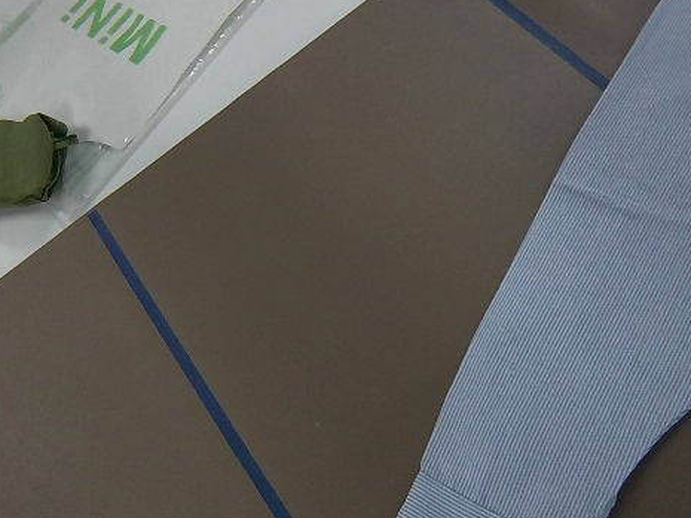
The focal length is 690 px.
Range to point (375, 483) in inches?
About 18.8 inches
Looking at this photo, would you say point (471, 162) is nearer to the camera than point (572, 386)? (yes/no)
No
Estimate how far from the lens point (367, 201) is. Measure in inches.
About 22.4 inches
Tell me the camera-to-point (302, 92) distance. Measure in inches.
About 24.8 inches
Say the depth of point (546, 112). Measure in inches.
About 22.1 inches
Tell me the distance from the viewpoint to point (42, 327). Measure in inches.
About 23.5 inches
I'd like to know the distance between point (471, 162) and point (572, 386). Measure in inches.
About 7.7 inches
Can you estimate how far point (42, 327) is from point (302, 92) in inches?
About 12.0 inches
